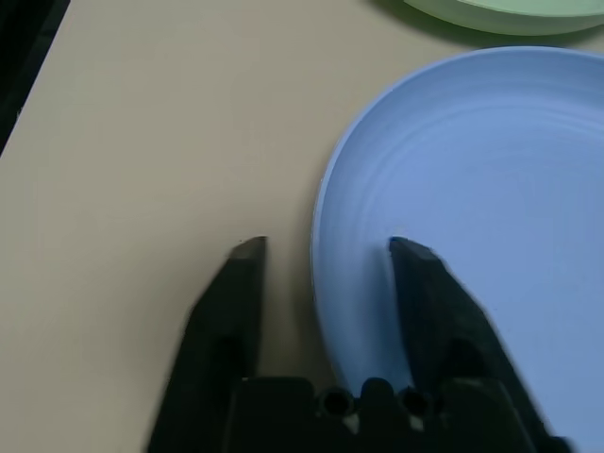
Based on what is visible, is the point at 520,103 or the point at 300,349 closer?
the point at 300,349

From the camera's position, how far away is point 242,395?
6.1 centimetres

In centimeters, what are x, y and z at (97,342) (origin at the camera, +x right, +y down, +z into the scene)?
(-7.3, 4.1, 13.0)

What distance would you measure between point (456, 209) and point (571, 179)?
5.9cm

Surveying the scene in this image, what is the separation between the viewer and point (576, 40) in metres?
0.199

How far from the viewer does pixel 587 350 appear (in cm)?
13.3

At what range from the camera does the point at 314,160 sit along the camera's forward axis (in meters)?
0.164

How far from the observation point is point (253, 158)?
164 mm

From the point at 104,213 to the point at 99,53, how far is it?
0.098m

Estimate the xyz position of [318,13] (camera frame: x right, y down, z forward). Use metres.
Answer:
(0.008, -0.117, 0.205)

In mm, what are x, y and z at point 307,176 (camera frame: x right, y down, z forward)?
(1, -21, 160)

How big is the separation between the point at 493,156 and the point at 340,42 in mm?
100

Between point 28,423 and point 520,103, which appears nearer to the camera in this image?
point 28,423

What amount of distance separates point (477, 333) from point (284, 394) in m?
0.044

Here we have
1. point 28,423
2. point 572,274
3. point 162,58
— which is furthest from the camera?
point 162,58

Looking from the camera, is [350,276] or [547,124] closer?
[350,276]

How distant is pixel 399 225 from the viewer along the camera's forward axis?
13.9 cm

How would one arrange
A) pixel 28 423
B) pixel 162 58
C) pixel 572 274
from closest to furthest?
pixel 28 423 < pixel 572 274 < pixel 162 58

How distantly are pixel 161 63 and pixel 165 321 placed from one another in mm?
132

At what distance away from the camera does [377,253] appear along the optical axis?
135 mm

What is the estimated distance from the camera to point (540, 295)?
141mm

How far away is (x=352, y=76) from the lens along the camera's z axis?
0.608ft

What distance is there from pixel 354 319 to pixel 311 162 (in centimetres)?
7.2
